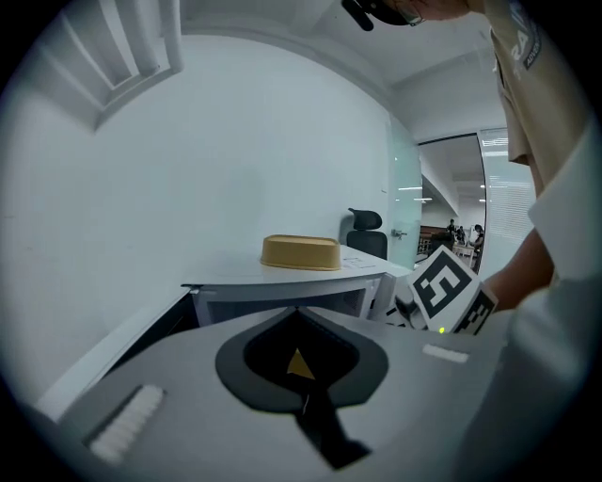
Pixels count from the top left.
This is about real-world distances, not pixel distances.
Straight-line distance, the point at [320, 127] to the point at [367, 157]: 20.3 inches.
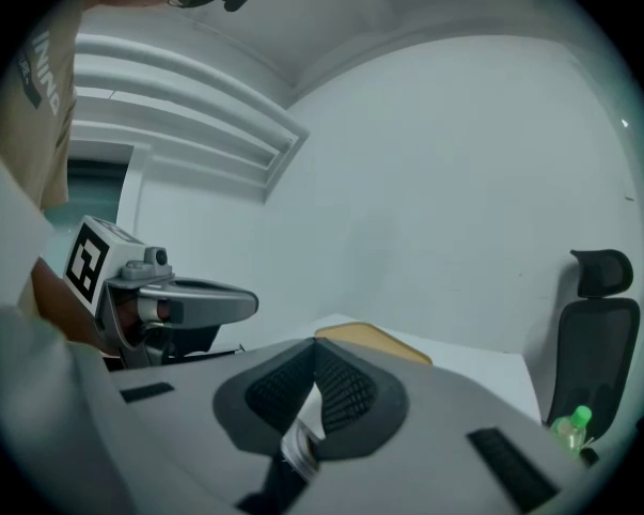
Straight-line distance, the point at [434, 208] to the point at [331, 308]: 27.5 inches.
